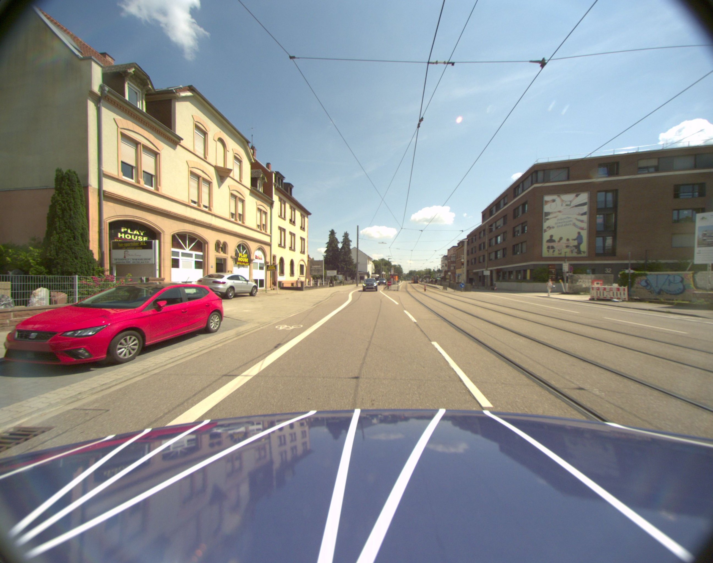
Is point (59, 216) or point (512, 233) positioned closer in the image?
point (59, 216)

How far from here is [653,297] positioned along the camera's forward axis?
17389mm

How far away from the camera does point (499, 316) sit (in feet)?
35.0

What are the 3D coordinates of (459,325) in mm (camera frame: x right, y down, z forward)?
(3460, 1410, 8510)

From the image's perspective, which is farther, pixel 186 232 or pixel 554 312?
pixel 186 232

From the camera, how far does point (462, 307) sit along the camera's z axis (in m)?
13.8

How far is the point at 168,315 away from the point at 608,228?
154 ft

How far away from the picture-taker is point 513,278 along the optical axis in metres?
40.8

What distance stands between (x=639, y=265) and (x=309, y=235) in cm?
4299

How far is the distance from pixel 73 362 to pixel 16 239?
1266cm

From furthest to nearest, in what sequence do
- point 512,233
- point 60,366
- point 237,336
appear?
point 512,233 > point 237,336 > point 60,366

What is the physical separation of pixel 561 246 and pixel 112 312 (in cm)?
4311

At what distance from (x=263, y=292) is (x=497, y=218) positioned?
45.7 meters

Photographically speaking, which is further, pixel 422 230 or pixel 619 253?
pixel 619 253

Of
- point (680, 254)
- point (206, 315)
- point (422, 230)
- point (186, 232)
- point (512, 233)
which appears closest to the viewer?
point (206, 315)

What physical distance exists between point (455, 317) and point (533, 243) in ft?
106

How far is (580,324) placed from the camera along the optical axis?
8.98 meters

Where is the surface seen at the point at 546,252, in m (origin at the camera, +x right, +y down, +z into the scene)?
(25.54, -4.28, 33.79)

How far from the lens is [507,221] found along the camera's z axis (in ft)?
141

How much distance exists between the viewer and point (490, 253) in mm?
52730

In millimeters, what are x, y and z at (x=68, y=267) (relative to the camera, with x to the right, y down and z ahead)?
(-10813, -624, 9356)

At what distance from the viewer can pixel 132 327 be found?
15.9 feet

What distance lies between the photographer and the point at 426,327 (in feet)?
26.9
